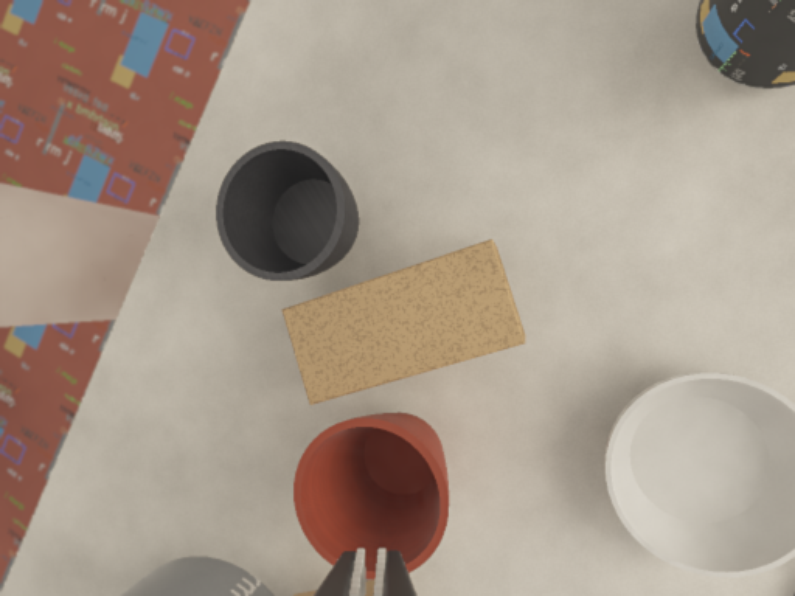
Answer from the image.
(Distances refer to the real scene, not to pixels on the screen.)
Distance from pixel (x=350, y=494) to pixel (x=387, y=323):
7.5 centimetres
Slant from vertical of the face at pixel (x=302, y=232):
90 degrees
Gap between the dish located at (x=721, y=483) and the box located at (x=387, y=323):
4.3 centimetres
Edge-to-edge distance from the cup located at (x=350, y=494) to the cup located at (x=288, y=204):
5.5 centimetres
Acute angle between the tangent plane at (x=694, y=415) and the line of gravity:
90 degrees
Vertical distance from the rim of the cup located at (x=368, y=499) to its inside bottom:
4.8 centimetres
